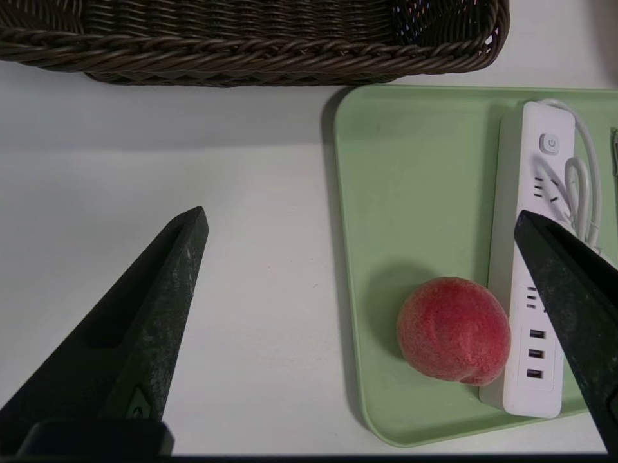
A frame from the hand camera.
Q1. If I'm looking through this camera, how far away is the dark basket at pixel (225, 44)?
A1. 8.4 inches

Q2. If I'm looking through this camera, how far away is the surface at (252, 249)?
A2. 11.8 inches

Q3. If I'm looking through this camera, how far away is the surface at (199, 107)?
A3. 12.1 inches

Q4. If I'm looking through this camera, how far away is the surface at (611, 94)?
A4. 14.3 inches

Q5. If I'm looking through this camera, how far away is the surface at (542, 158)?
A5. 12.3 inches

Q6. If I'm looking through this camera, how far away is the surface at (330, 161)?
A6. 12.5 inches

